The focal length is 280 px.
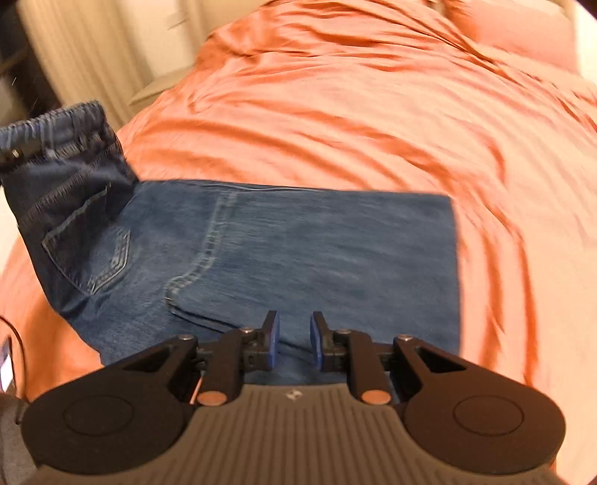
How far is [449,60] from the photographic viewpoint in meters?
0.521

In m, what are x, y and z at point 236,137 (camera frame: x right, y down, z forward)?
(-0.105, -0.193, 0.441)

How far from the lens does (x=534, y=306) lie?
193mm

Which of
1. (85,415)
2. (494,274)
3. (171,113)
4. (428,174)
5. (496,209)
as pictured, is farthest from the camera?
(171,113)

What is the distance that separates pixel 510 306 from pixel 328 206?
8.82 inches

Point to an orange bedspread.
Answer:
(373, 112)

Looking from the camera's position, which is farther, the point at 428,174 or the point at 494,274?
the point at 428,174

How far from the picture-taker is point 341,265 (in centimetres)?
26.6

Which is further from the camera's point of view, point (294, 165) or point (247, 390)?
point (294, 165)

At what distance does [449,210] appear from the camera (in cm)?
28.0

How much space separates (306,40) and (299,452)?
37.43 inches

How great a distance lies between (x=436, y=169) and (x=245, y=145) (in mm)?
292

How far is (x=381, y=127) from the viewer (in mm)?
393

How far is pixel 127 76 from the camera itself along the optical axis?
116.5 cm

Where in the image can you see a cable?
[18,336]

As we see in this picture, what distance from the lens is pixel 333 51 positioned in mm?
668

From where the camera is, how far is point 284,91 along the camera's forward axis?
1.770ft

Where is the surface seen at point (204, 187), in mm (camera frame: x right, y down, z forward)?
(-133, -91, 377)

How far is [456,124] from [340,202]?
27.5 cm
